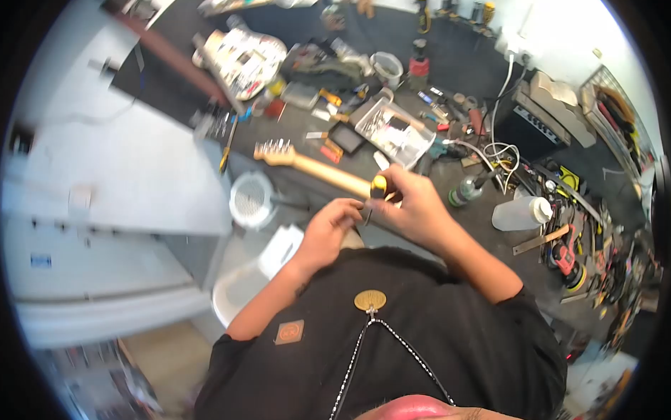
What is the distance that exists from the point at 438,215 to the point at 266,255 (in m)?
1.02

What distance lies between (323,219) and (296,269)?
9.9cm

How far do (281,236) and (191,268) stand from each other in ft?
3.64

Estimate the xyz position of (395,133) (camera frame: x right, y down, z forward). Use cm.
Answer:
(19.3, -24.6, 66.0)

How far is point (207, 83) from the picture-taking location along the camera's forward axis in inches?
30.01

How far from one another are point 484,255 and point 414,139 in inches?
18.58

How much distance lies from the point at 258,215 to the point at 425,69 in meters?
1.06

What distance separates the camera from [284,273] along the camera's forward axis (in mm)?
369

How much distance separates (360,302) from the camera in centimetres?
28.4

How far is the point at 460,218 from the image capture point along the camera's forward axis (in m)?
0.63

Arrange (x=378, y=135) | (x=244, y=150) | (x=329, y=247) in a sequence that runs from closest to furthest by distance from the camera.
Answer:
1. (x=329, y=247)
2. (x=378, y=135)
3. (x=244, y=150)

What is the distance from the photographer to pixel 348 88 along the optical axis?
29.02 inches

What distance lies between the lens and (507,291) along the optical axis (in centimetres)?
27.6

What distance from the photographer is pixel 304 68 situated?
0.64m

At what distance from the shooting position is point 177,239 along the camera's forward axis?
5.505 feet

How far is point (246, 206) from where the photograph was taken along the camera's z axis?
116.6 centimetres

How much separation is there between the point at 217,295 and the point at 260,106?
2.817 feet

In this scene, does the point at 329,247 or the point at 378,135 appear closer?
the point at 329,247

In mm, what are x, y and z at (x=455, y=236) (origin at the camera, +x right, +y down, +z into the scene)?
(183, 41, 297)

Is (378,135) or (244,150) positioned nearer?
(378,135)

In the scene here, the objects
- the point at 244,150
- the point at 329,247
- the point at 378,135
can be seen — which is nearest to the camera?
the point at 329,247

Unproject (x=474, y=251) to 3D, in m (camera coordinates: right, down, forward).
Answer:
(0.218, 0.065, 0.290)
